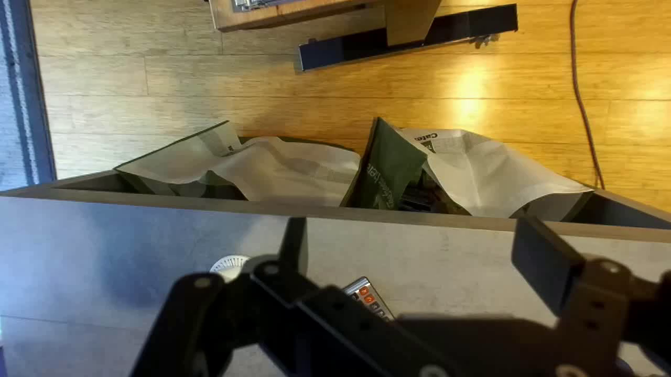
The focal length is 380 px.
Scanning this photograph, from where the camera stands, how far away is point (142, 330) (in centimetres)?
65.4

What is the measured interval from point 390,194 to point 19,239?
2.512 ft

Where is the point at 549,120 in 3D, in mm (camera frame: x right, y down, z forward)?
(665, -222, 1210)

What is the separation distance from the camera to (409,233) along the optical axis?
56.1 centimetres

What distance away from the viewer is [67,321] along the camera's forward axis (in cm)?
67.2

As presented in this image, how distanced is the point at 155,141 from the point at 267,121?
43.6 centimetres

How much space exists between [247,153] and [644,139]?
3.920 feet

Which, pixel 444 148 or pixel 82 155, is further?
pixel 82 155

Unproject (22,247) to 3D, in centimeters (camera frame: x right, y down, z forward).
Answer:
(-53.8, 9.8, 65.7)

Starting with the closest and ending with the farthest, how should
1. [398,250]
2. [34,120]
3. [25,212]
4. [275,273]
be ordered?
[275,273] → [398,250] → [25,212] → [34,120]

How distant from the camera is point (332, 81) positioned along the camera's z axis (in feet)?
4.21

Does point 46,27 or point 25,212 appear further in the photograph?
point 46,27

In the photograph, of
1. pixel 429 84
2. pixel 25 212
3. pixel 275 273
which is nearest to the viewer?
pixel 275 273

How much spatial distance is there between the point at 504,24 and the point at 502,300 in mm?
811

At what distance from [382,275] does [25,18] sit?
162.6 centimetres

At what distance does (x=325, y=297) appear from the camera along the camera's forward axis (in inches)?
3.80

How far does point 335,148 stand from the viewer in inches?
48.77

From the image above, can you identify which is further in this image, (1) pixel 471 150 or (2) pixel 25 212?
(1) pixel 471 150

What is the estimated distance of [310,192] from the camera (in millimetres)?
1006

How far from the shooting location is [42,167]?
148.9cm

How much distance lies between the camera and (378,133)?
48.39 inches

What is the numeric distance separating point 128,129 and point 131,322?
0.99 meters

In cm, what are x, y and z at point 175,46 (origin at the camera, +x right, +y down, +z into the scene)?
(-56.5, -50.2, 133.6)
